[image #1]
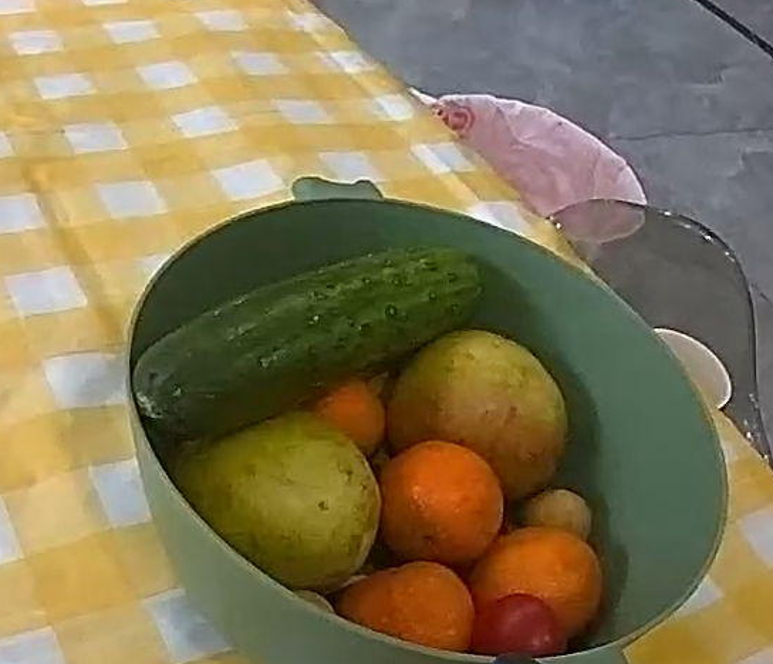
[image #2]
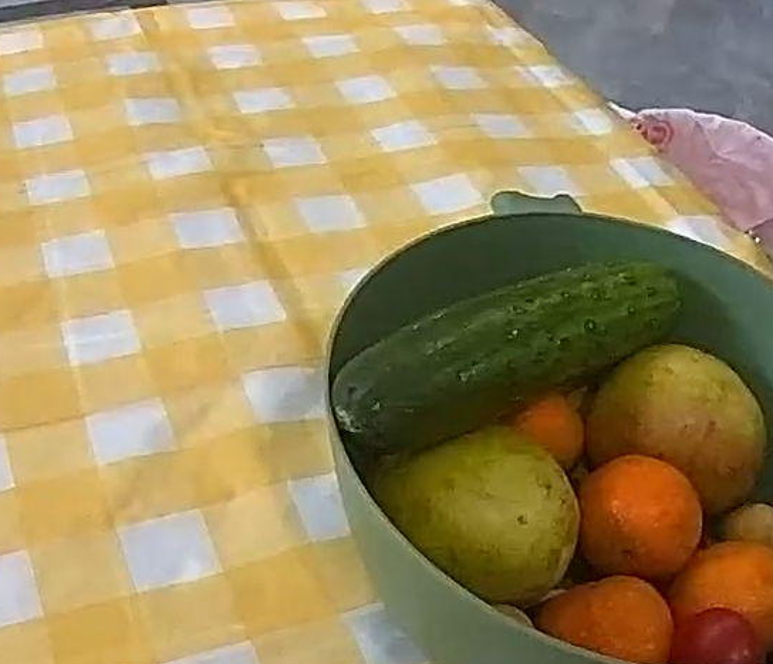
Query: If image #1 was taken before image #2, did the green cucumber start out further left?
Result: yes
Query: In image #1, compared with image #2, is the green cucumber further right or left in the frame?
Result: left
